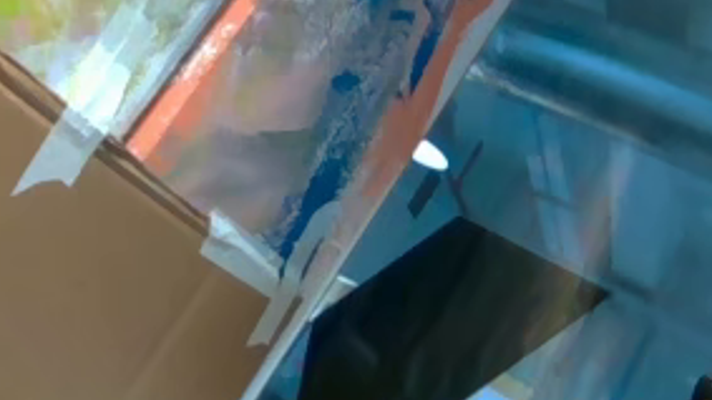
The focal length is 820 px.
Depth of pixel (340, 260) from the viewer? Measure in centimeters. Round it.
It's 106 cm away.
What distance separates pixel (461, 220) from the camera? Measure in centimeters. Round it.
Close to 107 cm.
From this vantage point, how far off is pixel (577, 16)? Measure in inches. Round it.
It's about 44 in away.
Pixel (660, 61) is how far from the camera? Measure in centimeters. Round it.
106 cm or so.
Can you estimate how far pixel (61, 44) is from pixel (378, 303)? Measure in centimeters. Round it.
Around 60 cm.
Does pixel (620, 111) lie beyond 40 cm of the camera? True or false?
true
